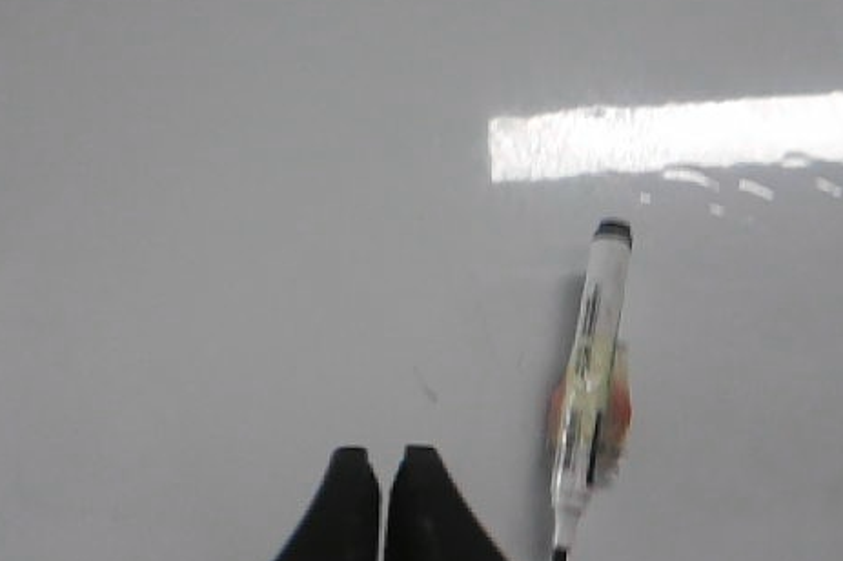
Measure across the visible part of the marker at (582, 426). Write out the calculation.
Real size ≈ 12.7 cm
Endpoints: (569, 552), (605, 220)
Apparent size = sqrt((605 - 569)^2 + (552 - 220)^2) = 334 px
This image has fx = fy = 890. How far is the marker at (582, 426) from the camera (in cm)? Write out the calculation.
Depth = focal length * real size / apparent size = 890 * 12.7 / 334 = 33.8 cm
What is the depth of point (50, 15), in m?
0.45
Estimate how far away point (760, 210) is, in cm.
39.0
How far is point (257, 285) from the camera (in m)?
0.39
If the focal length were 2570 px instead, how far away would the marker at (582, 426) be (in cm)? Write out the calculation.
Depth = focal length * real size / apparent size = 2570 * 12.7 / 334 = 97.7 cm
